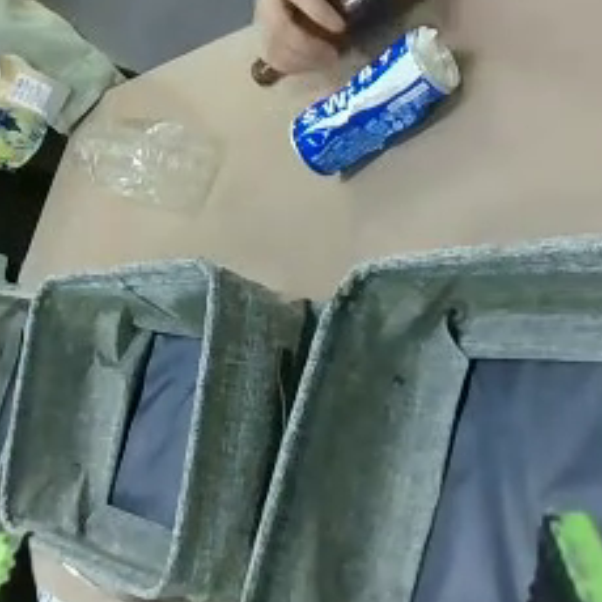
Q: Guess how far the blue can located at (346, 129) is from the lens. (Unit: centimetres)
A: Roughly 66.3 cm
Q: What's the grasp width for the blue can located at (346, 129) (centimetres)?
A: Roughly 5.3 cm
